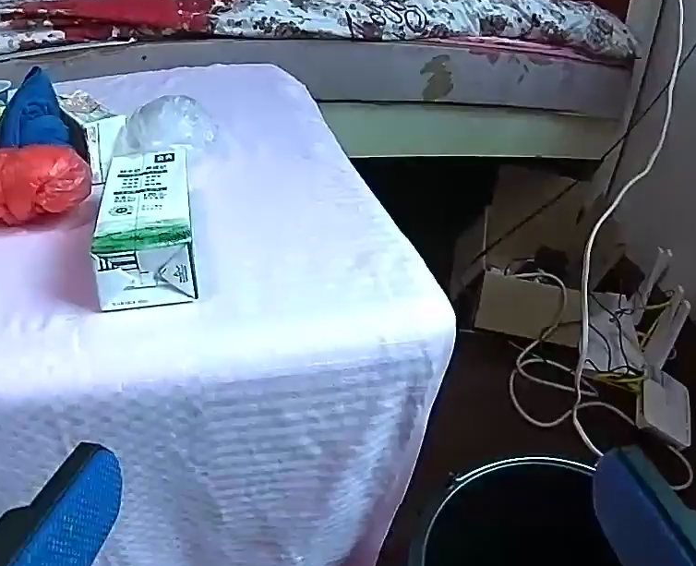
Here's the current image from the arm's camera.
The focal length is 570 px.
> What's the as-the-crow-flies distance from pixel (567, 317) to pixel (594, 458)? Use meters.
0.262 m
> From where this photo was taken, how far away is pixel (684, 146)? Use meters.
0.911 m
> What's the depth to pixel (483, 222)? Use meters.
1.110 m
> Tell me the distance from the camera to pixel (8, 37). Use meters.
0.632 m
> the depth at pixel (160, 69)? Use meters.
0.716 m
> Let me know the depth of pixel (567, 317). Use meters.
0.928 m
> Is pixel (321, 342) in front of pixel (594, 458), as seen from the camera? (Y/N)
Y
